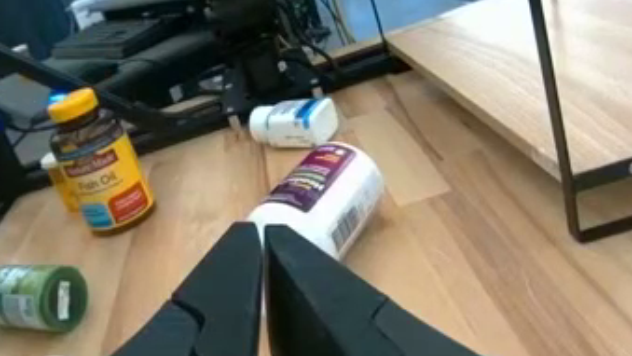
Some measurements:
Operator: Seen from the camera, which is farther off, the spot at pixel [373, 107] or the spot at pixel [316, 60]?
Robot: spot at pixel [316, 60]
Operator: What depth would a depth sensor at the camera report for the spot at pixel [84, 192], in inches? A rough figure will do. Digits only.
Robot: 22
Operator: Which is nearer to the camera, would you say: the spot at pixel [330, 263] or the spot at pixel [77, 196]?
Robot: spot at pixel [330, 263]
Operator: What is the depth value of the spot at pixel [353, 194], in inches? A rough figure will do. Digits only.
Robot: 16
